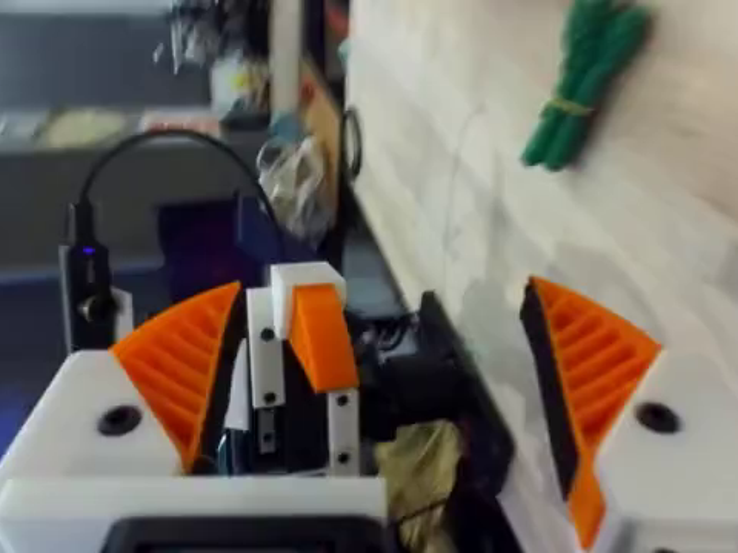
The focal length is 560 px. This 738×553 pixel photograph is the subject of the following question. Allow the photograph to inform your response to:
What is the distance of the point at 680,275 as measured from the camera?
260 millimetres

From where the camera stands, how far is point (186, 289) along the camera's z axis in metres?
1.98

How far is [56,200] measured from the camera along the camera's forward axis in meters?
3.29

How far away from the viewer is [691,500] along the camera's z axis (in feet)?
0.48

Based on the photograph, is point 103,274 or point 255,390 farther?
point 103,274

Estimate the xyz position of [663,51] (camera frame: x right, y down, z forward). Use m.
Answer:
(0.136, -0.104, 0.256)

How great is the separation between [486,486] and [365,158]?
19.42 inches

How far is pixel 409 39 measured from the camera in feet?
1.93

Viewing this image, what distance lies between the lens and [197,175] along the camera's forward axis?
3452 millimetres

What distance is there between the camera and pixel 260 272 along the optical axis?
2097 millimetres

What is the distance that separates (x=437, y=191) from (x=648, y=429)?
40.0 centimetres

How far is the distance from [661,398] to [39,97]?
4157mm

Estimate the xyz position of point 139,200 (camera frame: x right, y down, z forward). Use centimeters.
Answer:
(-137.3, -45.6, 336.4)

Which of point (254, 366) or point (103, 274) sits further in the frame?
point (103, 274)

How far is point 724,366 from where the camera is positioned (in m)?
0.24

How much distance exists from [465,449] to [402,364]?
0.10m

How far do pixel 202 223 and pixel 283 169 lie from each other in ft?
1.39

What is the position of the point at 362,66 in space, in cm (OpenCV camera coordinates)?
(-1.0, -29.2, 77.6)

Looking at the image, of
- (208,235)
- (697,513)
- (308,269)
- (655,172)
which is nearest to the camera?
(697,513)

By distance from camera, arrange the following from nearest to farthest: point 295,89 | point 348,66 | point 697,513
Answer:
point 697,513, point 348,66, point 295,89

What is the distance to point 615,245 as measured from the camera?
30.1cm

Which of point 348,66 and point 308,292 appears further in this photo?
point 348,66

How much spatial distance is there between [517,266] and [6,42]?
433.1 centimetres
